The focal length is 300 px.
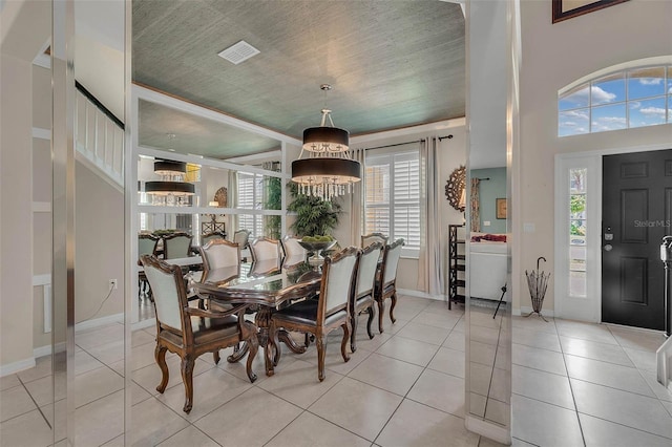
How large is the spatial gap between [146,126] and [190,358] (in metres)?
3.01

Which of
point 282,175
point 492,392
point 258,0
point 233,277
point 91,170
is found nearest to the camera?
point 91,170

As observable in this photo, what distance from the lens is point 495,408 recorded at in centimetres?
170

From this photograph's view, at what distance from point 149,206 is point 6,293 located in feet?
5.70

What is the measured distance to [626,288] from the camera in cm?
338

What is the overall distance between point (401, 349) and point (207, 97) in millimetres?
3761

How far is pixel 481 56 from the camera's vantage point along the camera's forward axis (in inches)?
67.4

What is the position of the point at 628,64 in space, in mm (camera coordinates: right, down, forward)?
(3318, -1805, 3350)

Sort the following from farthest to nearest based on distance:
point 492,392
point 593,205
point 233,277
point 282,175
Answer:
point 282,175
point 593,205
point 233,277
point 492,392

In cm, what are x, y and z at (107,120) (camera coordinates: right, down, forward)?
(-108, -49, 140)

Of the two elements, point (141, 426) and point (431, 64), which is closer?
point (141, 426)

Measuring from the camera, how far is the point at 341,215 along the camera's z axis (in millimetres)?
5766

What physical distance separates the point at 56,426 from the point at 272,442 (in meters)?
1.01

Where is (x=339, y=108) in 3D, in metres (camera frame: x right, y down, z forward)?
(0.05, -1.61, 4.14)

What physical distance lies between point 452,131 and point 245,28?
11.1 ft

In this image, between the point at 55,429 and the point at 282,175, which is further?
the point at 282,175

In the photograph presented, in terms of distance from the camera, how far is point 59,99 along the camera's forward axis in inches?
46.4

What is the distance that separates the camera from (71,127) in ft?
3.88

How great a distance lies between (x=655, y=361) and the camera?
2.60 m

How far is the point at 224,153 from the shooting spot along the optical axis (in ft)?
15.2

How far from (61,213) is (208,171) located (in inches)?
128

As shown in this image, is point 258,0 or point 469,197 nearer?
point 469,197

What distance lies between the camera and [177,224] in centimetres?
389
